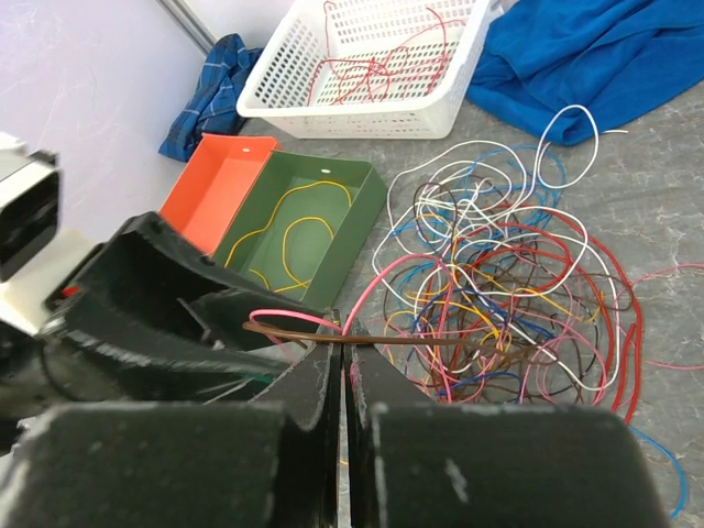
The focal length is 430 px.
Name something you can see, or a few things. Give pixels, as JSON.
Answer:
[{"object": "yellow cable", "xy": [288, 229]}]

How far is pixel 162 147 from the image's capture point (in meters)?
0.842

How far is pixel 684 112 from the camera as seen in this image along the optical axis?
1.422ft

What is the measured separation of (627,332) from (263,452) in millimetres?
421

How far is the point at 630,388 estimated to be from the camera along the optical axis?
0.353 meters

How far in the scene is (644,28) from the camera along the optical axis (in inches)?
18.62

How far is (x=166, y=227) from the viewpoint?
238mm

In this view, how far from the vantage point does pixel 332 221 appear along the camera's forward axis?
0.590 metres

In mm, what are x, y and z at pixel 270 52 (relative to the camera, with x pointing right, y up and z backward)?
(-126, 336, -674)

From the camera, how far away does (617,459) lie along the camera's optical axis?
0.031m

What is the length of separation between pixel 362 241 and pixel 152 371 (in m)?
0.379

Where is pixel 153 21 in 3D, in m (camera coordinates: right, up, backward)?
(-0.374, 0.463, -0.809)

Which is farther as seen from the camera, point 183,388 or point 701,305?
point 701,305

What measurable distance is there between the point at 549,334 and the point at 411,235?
193mm

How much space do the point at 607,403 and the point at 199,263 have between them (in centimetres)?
34.2

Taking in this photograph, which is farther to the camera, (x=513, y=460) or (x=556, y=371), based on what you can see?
(x=556, y=371)

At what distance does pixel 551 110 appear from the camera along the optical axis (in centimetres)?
49.9

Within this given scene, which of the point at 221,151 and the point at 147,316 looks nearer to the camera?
the point at 147,316
